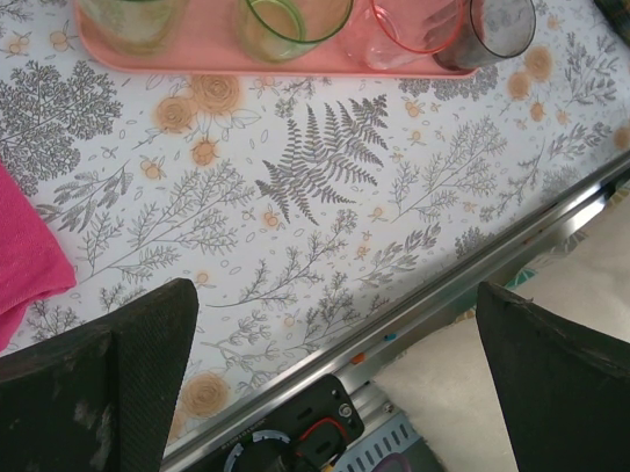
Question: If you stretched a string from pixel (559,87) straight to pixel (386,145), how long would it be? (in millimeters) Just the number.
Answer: 242

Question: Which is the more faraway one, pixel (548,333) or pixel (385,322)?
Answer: pixel (385,322)

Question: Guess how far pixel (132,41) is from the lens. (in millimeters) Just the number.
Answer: 317

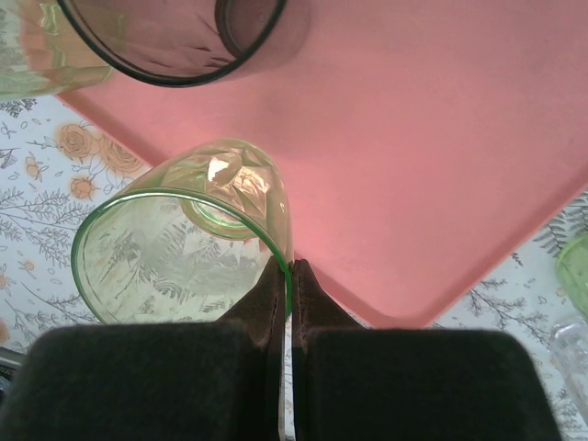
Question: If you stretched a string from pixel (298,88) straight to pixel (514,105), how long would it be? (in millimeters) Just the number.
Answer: 143

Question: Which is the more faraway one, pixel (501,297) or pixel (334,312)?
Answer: pixel (501,297)

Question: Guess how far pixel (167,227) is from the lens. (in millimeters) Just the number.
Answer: 178

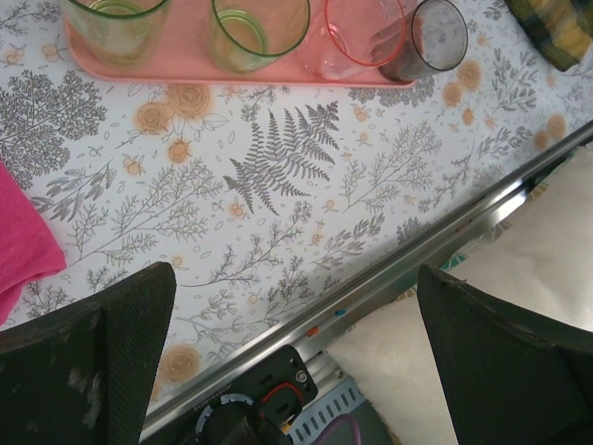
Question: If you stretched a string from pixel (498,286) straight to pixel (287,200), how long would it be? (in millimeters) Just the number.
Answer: 229

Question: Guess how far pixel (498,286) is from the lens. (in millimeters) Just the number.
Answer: 387

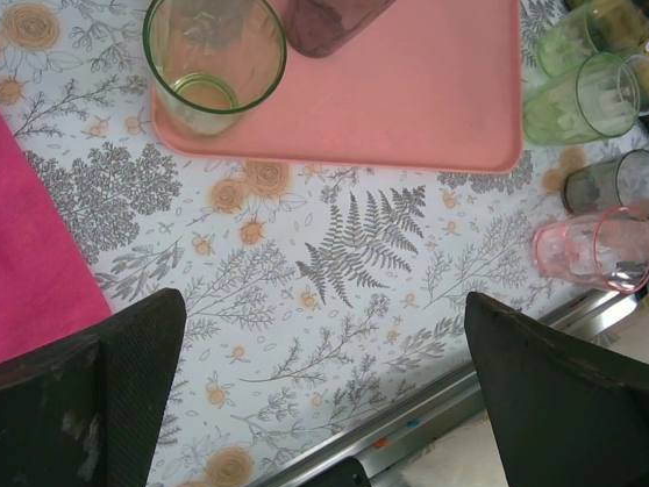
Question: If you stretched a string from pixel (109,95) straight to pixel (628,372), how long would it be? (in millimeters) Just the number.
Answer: 404

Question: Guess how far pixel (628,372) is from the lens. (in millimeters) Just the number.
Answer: 81

